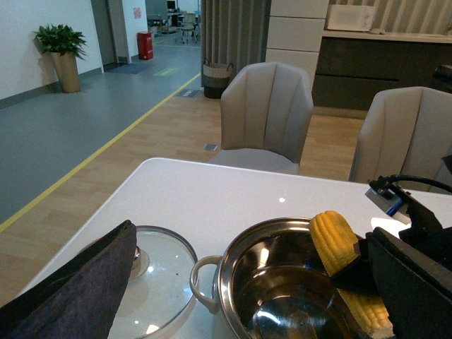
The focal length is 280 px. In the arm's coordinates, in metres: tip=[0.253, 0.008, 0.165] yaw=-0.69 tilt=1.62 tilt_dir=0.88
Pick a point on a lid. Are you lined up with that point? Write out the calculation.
Lid: pixel (159, 279)
Where the gripper would land if lowered vertically: below the image
Gap right in the image ≈ -0.114 m
Gap up in the image ≈ 0.270 m
Image right, in the arm's axes = (cos(yaw), sin(yaw)) = (cos(-0.69), sin(-0.69)) = (0.771, -0.637)
Image up, in the arm's axes = (-sin(yaw), cos(yaw)) = (0.637, 0.771)
Move = gap right × image right + gap up × image up = -0.114 × (0.771, -0.637) + 0.270 × (0.637, 0.771) = (0.084, 0.281) m
Target = tip + move = (0.253, 0.008) + (0.084, 0.281) = (0.337, 0.289) m
Length of the move = √(0.084² + 0.281²) = 0.293 m
Lined up (within 0.02 m)? 0.293 ≥ 0.02, so no
